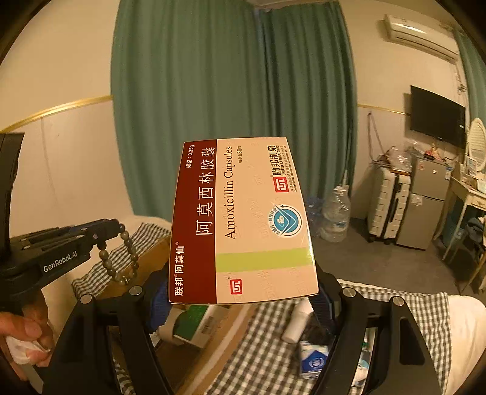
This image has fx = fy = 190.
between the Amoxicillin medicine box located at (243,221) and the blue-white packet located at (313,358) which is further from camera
the blue-white packet
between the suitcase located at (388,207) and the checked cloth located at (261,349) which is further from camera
the suitcase
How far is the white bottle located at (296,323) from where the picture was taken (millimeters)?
293 millimeters
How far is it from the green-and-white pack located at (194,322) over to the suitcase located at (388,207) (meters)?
1.525 meters
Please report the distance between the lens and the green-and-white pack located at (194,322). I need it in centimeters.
26.8 centimeters
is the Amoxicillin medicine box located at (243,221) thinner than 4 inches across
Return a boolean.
true
